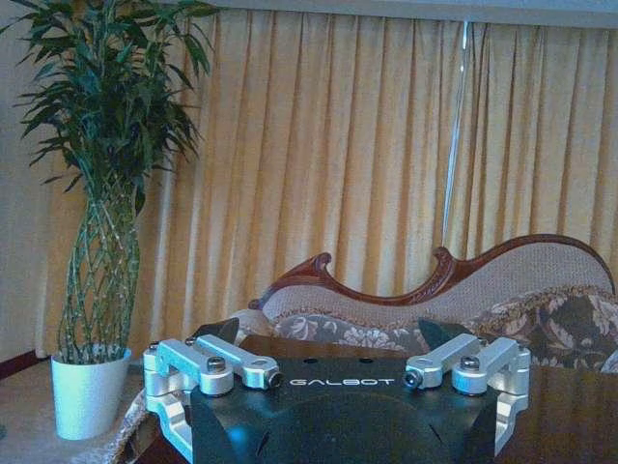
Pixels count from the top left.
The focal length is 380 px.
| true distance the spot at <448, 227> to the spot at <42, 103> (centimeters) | 213.4 |
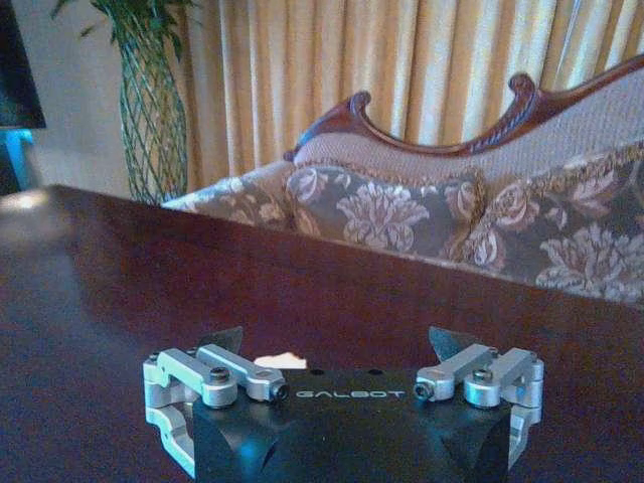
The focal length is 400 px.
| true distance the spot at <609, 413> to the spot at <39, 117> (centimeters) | 242.4 |
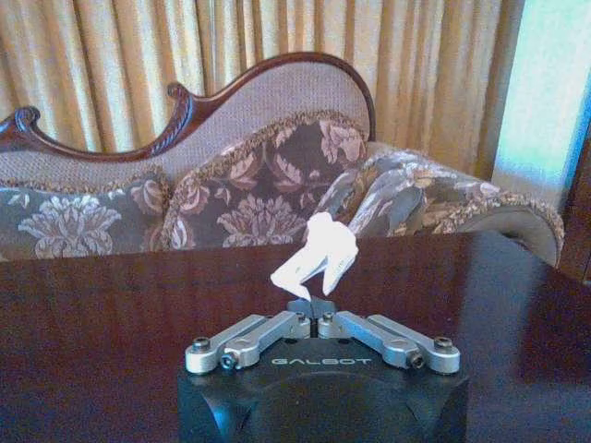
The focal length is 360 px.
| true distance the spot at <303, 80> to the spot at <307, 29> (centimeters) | 65.4 |
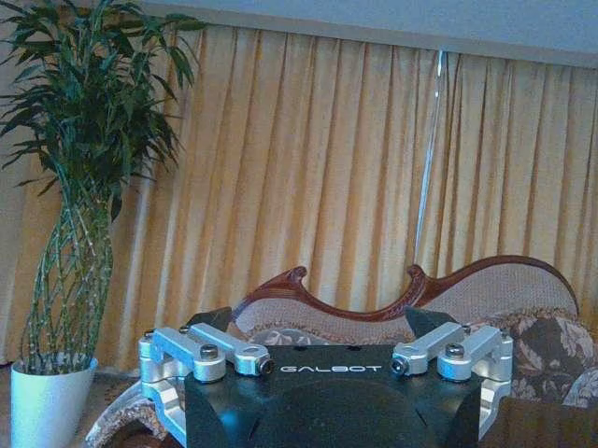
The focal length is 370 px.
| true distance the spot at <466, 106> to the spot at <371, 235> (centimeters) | 104.3 |
